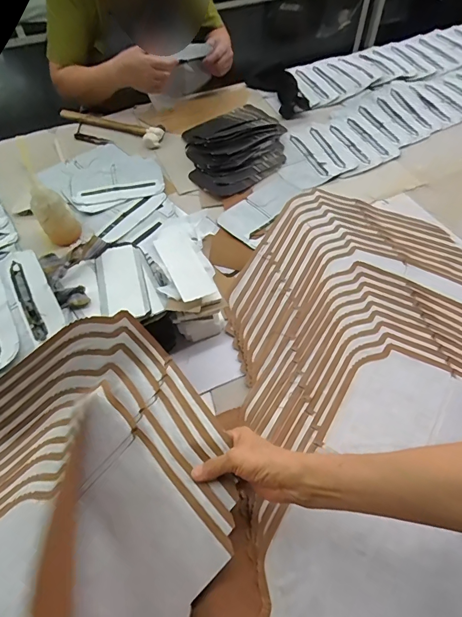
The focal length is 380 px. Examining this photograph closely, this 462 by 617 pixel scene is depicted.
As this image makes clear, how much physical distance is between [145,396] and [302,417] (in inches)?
8.75

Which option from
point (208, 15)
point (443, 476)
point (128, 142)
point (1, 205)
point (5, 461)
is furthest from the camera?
point (208, 15)

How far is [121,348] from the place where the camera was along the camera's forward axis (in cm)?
54.3

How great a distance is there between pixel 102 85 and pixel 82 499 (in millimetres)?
978

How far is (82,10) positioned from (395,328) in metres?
1.099

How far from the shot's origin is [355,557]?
44.1cm

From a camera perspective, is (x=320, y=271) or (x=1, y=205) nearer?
(x=320, y=271)

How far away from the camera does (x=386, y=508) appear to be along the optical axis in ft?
1.148

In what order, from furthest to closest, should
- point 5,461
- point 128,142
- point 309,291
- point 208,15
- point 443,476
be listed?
1. point 208,15
2. point 128,142
3. point 309,291
4. point 5,461
5. point 443,476

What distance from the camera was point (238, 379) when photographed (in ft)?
1.955

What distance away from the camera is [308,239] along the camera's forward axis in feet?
2.480

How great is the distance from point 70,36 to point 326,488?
1233 millimetres

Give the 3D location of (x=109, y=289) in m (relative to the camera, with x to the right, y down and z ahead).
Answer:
(-0.189, -0.030, 0.595)

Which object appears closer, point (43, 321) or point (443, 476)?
point (443, 476)

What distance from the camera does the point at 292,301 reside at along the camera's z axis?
0.677 metres

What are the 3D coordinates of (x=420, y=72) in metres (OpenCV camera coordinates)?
(0.566, -0.705, 1.147)

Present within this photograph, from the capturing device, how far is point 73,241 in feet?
2.514

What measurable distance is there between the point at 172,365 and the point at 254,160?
58.1 centimetres

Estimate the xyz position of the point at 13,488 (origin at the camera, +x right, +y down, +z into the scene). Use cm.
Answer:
(-27.8, 22.9, 48.8)

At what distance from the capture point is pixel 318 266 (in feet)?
2.361

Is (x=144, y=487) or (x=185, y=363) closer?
(x=144, y=487)

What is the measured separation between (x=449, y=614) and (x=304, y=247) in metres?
0.567

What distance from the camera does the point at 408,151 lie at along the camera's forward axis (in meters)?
0.924
